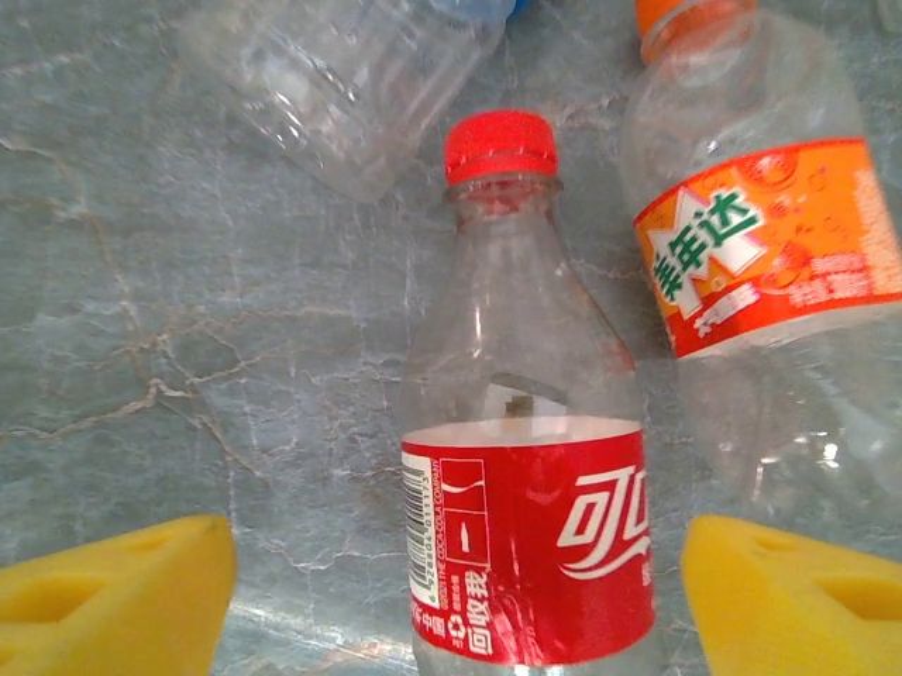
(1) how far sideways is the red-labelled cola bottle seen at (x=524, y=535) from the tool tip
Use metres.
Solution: 0.014 metres right.
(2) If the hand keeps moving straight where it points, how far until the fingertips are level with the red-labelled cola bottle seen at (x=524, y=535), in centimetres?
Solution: Approximately 1.6 centimetres.
